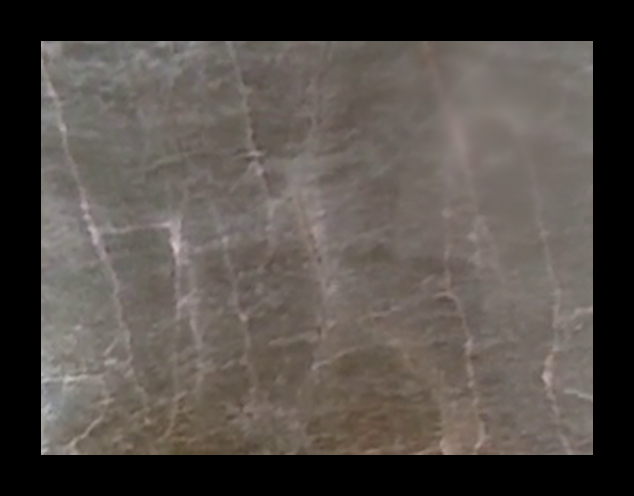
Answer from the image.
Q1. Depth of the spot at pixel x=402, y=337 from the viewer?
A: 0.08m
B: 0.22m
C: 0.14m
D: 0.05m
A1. A

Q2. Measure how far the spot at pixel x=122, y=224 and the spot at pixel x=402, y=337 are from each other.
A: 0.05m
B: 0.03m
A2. B

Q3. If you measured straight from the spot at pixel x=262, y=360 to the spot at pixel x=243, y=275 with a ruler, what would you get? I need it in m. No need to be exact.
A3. 0.01m

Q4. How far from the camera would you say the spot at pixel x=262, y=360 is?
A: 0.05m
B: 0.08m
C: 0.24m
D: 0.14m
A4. B

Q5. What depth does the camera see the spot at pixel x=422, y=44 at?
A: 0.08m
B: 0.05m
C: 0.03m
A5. A

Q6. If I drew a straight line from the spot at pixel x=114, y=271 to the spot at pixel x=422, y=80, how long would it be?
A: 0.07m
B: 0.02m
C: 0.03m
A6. C

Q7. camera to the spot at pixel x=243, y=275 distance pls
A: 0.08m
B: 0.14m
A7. A

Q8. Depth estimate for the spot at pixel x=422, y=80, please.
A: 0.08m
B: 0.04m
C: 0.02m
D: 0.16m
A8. A

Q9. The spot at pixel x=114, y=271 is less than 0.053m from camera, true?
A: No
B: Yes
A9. A

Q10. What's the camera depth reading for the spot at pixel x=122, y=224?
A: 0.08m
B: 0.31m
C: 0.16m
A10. A

